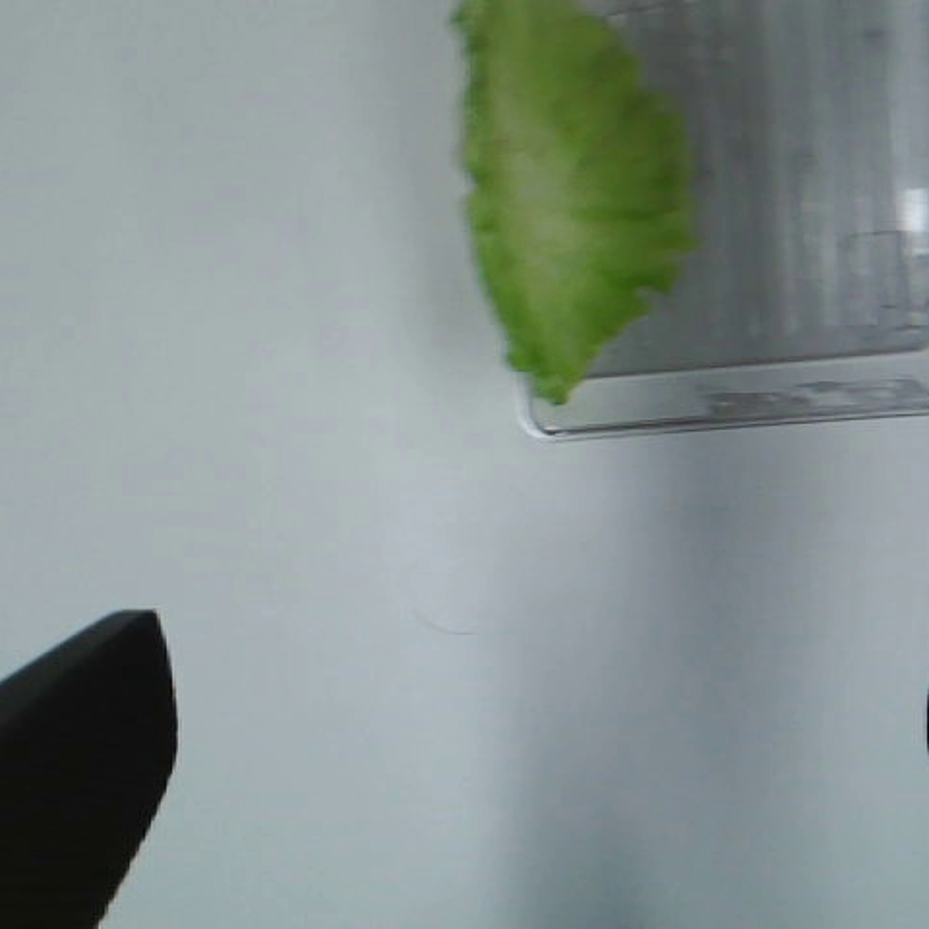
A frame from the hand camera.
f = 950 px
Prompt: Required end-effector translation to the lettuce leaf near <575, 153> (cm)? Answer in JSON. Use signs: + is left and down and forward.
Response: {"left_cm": -0.9, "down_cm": -4.8, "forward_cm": 17.7}

